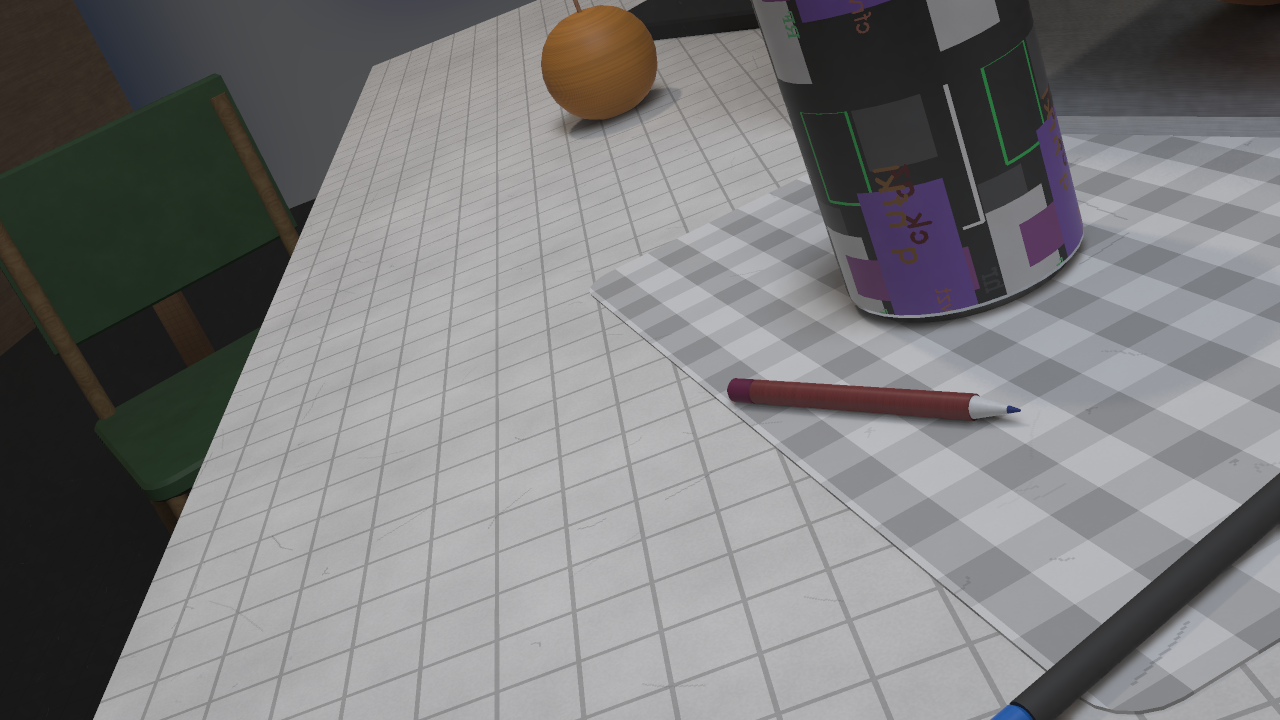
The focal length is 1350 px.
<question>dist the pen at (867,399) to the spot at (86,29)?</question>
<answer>about 572.2cm</answer>
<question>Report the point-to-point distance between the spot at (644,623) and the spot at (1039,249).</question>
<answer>about 16.1cm</answer>
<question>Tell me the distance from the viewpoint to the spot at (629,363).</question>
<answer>about 45.3cm</answer>
